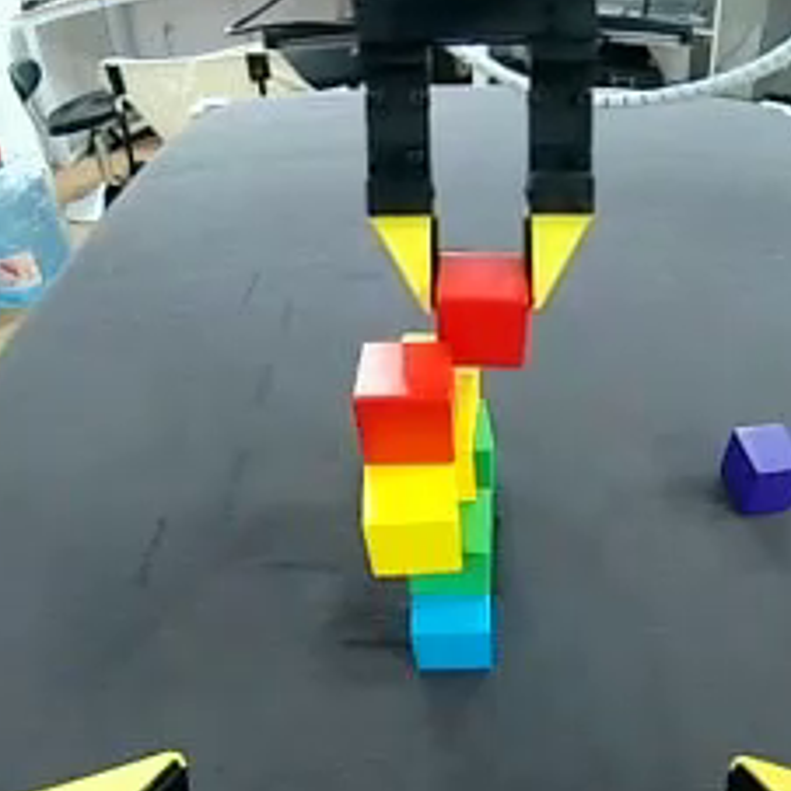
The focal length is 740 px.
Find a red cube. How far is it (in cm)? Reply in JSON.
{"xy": [477, 281], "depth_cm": 24.0}
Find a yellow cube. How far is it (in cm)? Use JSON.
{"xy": [407, 516], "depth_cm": 23.1}
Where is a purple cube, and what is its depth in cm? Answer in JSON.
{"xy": [764, 467], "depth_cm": 31.7}
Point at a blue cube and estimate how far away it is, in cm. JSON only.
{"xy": [456, 638], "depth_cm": 27.6}
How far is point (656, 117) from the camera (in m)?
0.674
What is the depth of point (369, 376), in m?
0.230
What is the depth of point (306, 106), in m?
0.722
